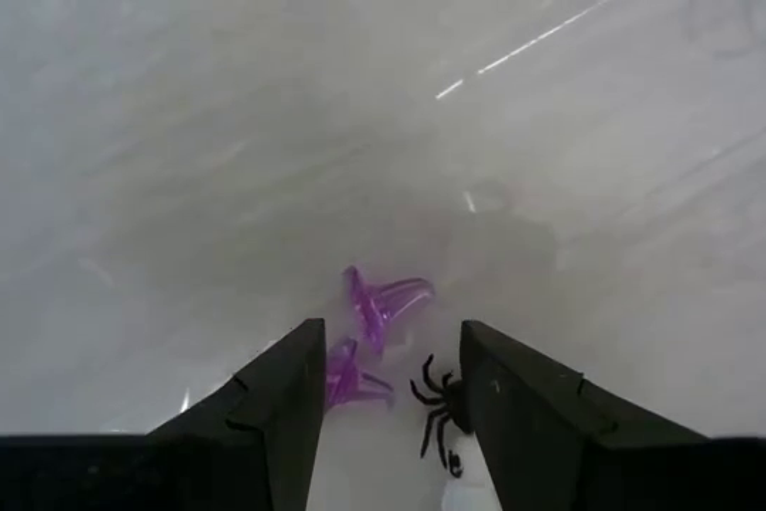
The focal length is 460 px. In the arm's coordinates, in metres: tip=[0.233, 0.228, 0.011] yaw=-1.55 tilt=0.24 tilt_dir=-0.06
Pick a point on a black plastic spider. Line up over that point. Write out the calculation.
Black plastic spider: at (451, 391)
Where the gripper would land: (389, 323)
Gap right in the picture: about 0.018 m
Gap up in the picture: about -0.020 m
Picture right, in the arm's axes = (cos(yaw), sin(yaw)) = (cos(-1.55), sin(-1.55)) = (0.021, -1.000)
Picture up, in the arm's axes = (-sin(yaw), cos(yaw)) = (1.000, 0.021)
Move = gap right * picture right + gap up * picture up = 0.018 * (0.021, -1.000) + (-0.020) * (1.000, 0.021) = (-0.020, -0.018) m
Goal = tip + move = (0.233, 0.228) + (-0.020, -0.018) = (0.213, 0.210) m
Length of the move = sqrt((-0.020)^2 + (-0.018)^2) = 0.027 m
Lined up to begin with (within 0.02 m)? 0.027 >= 0.02, so no
